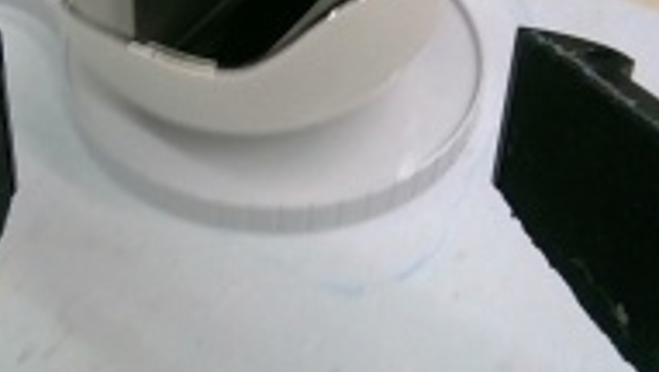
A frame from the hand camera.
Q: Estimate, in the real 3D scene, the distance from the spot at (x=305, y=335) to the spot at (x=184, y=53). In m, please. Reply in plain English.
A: The spot at (x=305, y=335) and the spot at (x=184, y=53) are 0.094 m apart.
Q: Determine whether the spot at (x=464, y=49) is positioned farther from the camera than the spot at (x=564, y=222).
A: yes
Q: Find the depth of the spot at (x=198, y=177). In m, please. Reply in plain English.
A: Along the camera's viewing axis, the spot at (x=198, y=177) is 0.254 m out.
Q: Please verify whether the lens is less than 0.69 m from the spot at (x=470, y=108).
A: yes
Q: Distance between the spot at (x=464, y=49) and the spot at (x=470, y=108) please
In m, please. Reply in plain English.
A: A straight line from the spot at (x=464, y=49) to the spot at (x=470, y=108) would be 0.032 m long.
